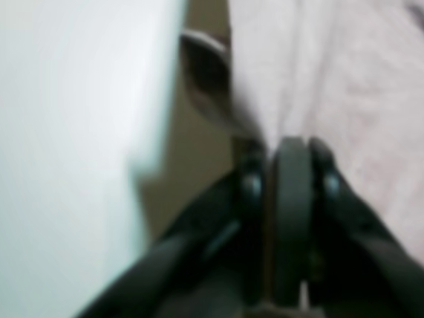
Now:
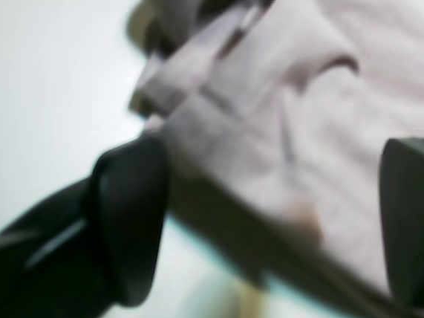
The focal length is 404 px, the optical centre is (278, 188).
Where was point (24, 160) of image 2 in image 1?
[49, 67]
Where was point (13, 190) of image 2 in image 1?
[42, 93]
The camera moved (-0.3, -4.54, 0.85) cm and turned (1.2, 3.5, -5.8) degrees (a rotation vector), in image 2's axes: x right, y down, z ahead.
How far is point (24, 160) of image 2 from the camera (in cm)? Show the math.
In image 1: (49, 67)
Lens distortion: small
Corrected for the turn = (49, 67) rotated by (-1.2, -3.5, 5.8) degrees = (31, 48)
Disparity in y = 48 − 160 = -112 px
Pixels from centre = 48 − 188 = -140 px
Depth = (focal length × move down − pixels from centre × move ahead) ÷ disparity = (404 × (-4.54) − (-140) × 0.85) ÷ (-112) = (-1834.16 − (-119)) ÷ (-112) = -1715.16 ÷ (-112) = 15.3 cm
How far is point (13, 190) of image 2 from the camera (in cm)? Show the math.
In image 1: (42, 93)
Lens distortion: small
Corrected for the turn = (42, 93) rotated by (-1.2, -3.5, 5.8) degrees = (20, 73)
Disparity in y = 73 − 190 = -117 px
Pixels from centre = 73 − 188 = -115 px
Depth = (focal length × move down − pixels from centre × move ahead) ÷ disparity = (404 × (-4.54) − (-115) × 0.85) ÷ (-117) = (-1834.16 − (-97.75)) ÷ (-117) = -1736.41 ÷ (-117) = 14.8 cm
